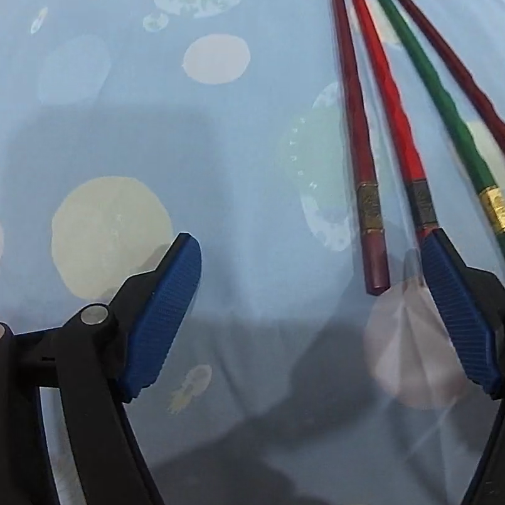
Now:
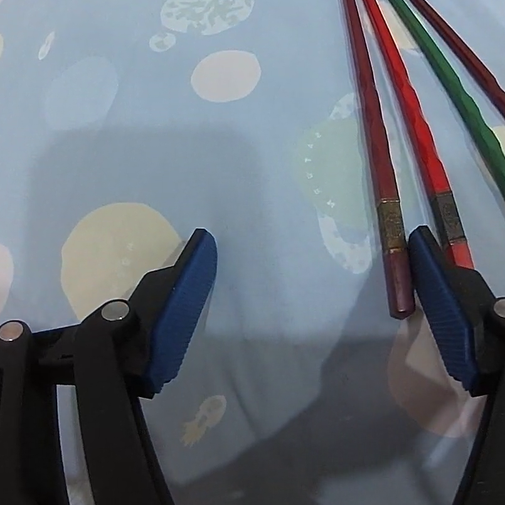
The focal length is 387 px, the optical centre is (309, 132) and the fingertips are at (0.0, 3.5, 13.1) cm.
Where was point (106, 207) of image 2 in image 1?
[97, 180]
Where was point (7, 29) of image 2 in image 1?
out of view
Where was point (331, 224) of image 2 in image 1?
[313, 204]
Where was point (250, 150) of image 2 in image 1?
[237, 133]
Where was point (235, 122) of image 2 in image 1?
[224, 105]
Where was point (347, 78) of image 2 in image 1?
[332, 68]
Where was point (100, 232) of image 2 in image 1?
[90, 206]
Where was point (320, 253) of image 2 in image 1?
[302, 232]
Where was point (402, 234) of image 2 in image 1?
[379, 217]
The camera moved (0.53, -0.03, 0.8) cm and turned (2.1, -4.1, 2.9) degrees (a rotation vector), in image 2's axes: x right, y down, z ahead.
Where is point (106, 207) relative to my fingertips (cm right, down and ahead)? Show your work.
Same point in image 1: (97, 180)
Lens distortion: large, but it has little effect on this depth
Without the rotation = (97, 180) rotated by (-2.1, 4.1, -2.9) degrees = (134, 202)
Parallax in x = 134 - 106 = 28 px
Pixels from centre = 134 - 309 = -175 px
Depth = (focal length * move right - pixels from centre * move ahead) / parallax = (387 * 0.53 - (-175) * 0.8) / 28 = (205.11 - (-140)) / 28 = 345.11 / 28 = 12.3 cm
Right of the camera ~ -7.3 cm
Down from the camera ~ 2.7 cm
From the fingertips = (right, down, depth) - fingertips = (-7.3, 2.7, 12.3) - (0.0, 3.5, 13.1) = (-7.3, -0.8, -0.8) cm
Between the fingers? no
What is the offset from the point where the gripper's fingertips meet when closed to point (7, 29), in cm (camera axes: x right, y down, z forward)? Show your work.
Same point in image 1: out of view, so can't triangulate
Depth by eye ~ 18.9 cm
Right of the camera ~ -19.7 cm
Down from the camera ~ -6.7 cm
From the fingertips = (right, down, depth) - fingertips = (-19.7, -6.7, 18.9) - (0.0, 3.5, 13.1) = (-19.7, -10.2, 5.8) cm
Between the fingers? no
